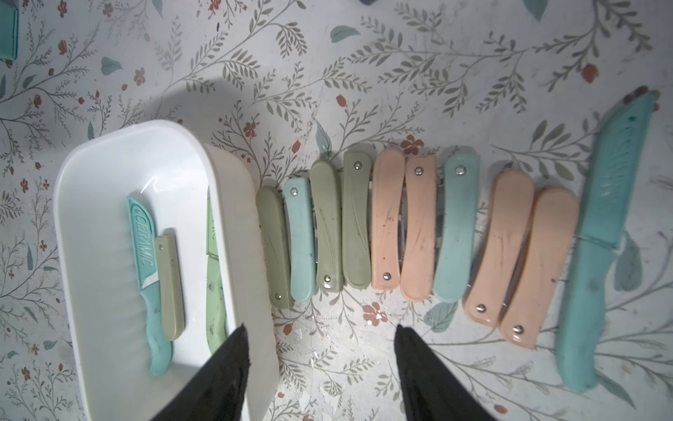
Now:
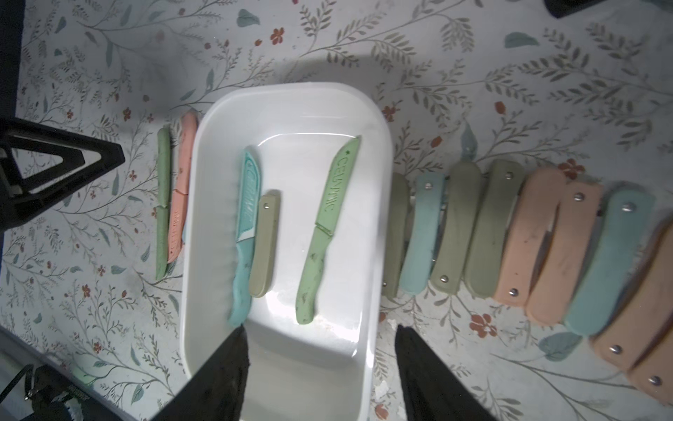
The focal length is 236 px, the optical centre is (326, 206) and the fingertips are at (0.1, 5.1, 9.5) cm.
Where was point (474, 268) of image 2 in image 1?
[348, 262]
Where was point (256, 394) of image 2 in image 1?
out of view
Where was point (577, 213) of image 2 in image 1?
[419, 186]
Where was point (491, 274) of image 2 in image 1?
[364, 264]
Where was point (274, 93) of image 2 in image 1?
[114, 141]
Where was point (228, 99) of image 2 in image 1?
[73, 157]
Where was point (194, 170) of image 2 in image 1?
[59, 234]
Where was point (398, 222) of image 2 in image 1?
[277, 234]
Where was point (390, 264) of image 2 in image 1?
[279, 275]
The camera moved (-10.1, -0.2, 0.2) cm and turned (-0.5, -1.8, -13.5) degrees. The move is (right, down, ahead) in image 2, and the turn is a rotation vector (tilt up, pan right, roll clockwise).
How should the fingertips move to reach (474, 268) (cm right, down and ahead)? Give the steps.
In image 1: (348, 262)
Lens distortion: small
Corrected for the turn = (348, 262) rotated by (0.5, 1.8, 13.5) degrees = (342, 264)
Parallax in x = 342 - 474 = -132 px
Pixels from centre = 342 - 326 = 16 px
Depth = (focal length × move right - pixels from centre × move ahead) / parallax = (236 × (-10.1) - 16 × 0.2) / (-132) = (-2383.6 - 3.2) / (-132) = -2386.8 / (-132) = 18.1 cm
Right of the camera ≈ 11.4 cm
Down from the camera ≈ 4.4 cm
From the fingertips = (right, down, depth) - fingertips = (11.4, 4.4, 18.1) - (0.1, 5.1, 9.5) = (11.3, -0.7, 8.6) cm
Between the fingers? no
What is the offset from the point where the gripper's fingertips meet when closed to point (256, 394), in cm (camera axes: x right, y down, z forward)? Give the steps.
In image 1: out of view, so can't triangulate
Estimated depth ≈ 21.1 cm
Right of the camera ≈ -6.2 cm
Down from the camera ≈ 15.7 cm
From the fingertips = (right, down, depth) - fingertips = (-6.2, 15.7, 21.1) - (0.1, 5.1, 9.5) = (-6.3, 10.6, 11.6) cm
Between the fingers? no
